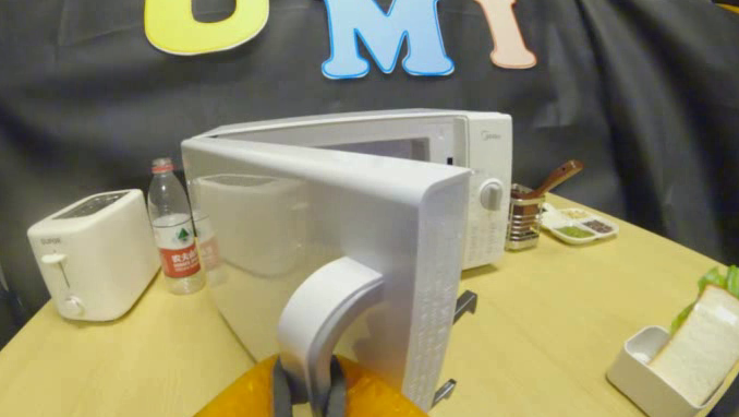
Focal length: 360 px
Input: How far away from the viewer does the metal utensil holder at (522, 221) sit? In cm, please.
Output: Estimated at 59.1 cm.
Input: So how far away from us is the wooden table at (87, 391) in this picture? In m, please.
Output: It's roughly 0.243 m from the lens.
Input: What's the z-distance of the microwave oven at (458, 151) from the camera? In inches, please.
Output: About 18.0 in from the camera.
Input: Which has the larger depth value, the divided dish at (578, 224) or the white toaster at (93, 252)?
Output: The divided dish sits farther back.
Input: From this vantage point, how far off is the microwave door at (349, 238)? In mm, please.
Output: It's 131 mm away.
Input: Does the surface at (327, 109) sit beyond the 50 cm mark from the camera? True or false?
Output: True
